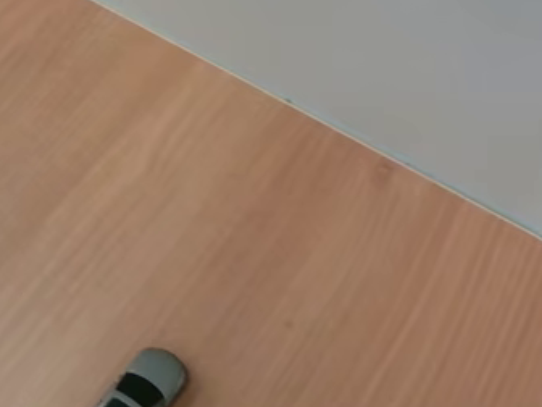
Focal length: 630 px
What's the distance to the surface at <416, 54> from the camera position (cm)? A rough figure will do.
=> ~30 cm.
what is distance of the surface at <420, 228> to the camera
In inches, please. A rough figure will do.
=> ~14 in.
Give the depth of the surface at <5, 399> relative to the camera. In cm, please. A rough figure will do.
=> ~29 cm.
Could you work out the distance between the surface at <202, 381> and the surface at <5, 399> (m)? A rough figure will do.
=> ~0.09 m.
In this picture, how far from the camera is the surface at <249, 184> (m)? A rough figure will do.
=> ~0.36 m.
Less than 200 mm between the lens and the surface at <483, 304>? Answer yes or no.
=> No.
